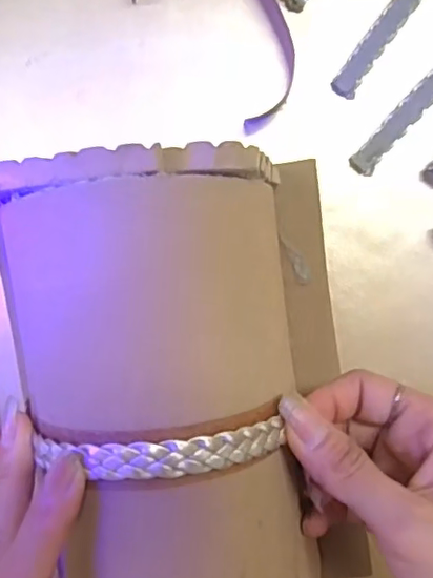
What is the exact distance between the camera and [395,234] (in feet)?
1.002

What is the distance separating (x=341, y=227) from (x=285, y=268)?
0.122 feet

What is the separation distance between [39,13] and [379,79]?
17.7 cm

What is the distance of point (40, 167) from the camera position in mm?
195

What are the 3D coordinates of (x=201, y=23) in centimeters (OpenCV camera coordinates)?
(-0.8, -13.5, 30.0)

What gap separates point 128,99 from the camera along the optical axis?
0.304 metres

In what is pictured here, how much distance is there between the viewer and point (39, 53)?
305 mm

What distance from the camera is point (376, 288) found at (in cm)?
30.5

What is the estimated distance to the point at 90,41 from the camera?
0.304 meters

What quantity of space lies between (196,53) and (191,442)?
0.651 ft

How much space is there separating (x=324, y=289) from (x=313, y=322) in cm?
1.7

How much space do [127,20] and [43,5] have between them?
0.149 feet

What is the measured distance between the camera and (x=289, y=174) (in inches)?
11.43

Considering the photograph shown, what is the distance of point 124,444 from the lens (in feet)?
0.642

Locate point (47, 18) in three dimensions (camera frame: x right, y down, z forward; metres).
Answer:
(-0.088, -0.141, 0.305)

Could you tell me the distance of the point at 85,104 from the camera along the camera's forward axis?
0.304 metres

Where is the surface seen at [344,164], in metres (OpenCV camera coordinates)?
(0.063, -0.063, 0.301)
